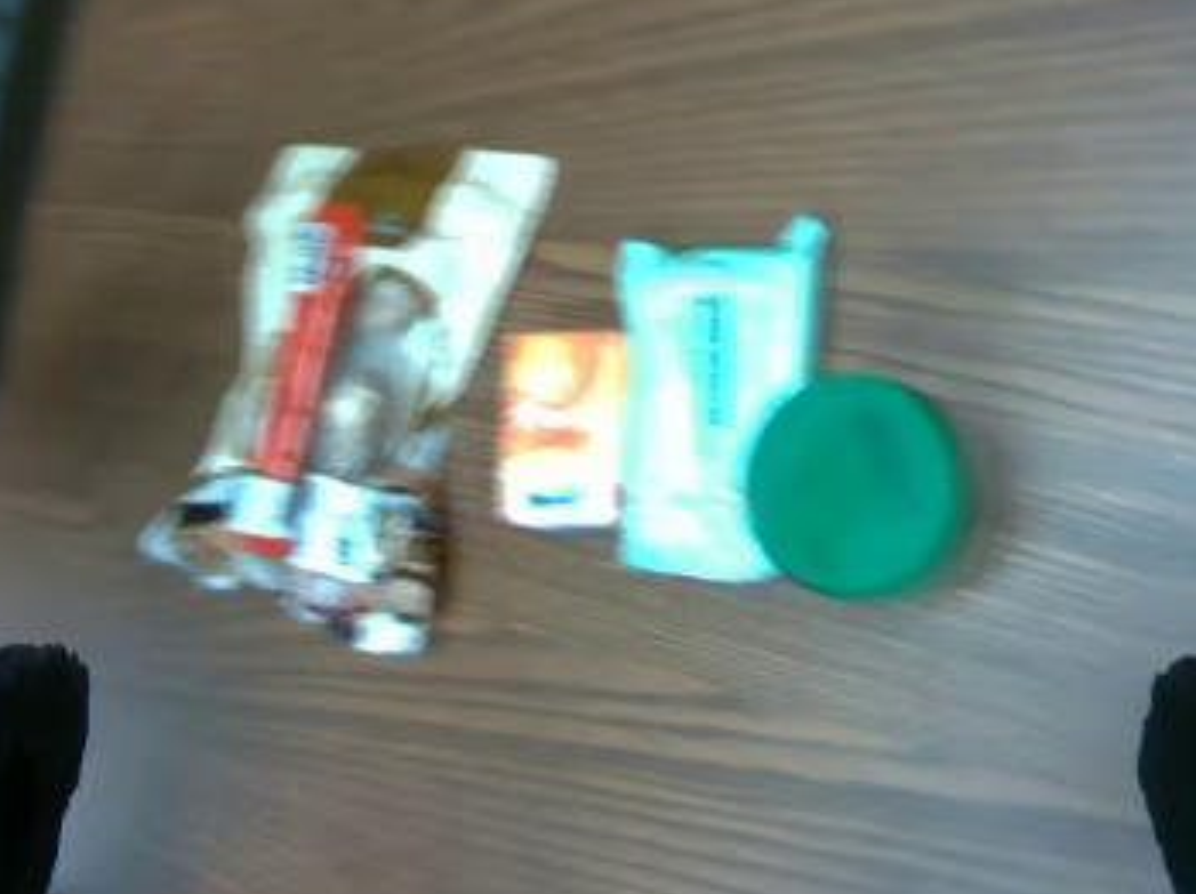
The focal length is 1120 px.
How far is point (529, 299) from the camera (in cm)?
48.6
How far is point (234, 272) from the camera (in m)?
0.573
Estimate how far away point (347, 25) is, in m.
0.571
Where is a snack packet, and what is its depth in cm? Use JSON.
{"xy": [388, 231], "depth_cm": 50.0}
